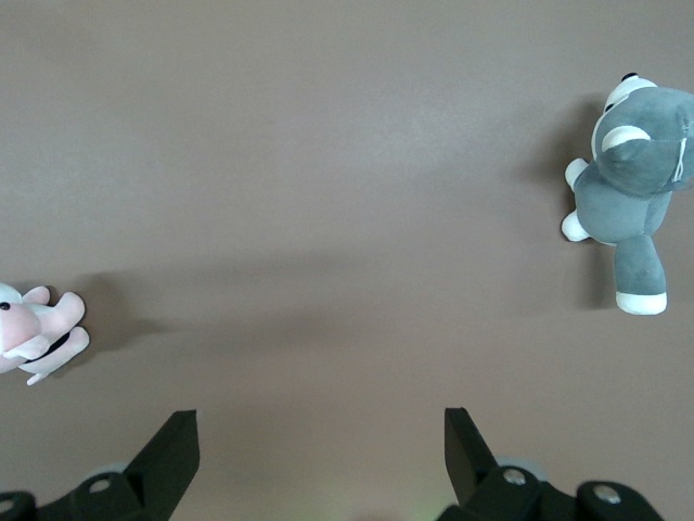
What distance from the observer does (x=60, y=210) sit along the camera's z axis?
1.979 feet

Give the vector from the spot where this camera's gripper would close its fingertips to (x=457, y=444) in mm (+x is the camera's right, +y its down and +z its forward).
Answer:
(45, -2, -32)

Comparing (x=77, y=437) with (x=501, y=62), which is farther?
(x=77, y=437)

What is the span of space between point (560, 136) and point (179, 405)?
68.0 centimetres

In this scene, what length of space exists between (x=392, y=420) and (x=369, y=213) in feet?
1.041

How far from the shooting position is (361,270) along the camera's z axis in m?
0.604

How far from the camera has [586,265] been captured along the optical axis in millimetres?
591

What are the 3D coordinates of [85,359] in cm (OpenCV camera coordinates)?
(-40.8, 15.0, 64.1)

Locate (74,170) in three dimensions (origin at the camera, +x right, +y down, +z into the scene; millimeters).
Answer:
(-393, -130, 593)

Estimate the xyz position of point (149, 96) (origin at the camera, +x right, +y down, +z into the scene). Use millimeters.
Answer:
(-276, -229, 573)

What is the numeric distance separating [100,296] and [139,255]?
0.297ft

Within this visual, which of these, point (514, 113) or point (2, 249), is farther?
point (2, 249)

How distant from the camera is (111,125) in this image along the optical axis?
58.1 centimetres

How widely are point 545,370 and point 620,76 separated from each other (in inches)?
16.41

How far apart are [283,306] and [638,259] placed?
1.522 ft

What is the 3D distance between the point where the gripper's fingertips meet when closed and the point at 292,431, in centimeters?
53.3

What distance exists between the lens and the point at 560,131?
0.562 metres

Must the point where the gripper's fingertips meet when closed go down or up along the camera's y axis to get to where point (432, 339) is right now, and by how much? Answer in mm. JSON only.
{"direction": "down", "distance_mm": 53}

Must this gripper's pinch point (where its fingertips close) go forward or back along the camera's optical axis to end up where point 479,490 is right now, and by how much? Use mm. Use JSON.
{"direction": "back", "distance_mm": 62}

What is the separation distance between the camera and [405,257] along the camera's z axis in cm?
59.9

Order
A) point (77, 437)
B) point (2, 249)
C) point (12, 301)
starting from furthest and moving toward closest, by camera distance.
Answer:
point (77, 437), point (2, 249), point (12, 301)

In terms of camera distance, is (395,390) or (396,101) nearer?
(396,101)

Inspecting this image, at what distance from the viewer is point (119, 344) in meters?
0.635

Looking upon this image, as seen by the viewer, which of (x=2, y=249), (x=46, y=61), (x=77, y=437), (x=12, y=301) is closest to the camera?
(x=12, y=301)

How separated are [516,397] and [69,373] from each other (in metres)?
0.687

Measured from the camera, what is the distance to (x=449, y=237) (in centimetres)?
59.1

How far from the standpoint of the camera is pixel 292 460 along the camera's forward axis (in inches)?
25.95
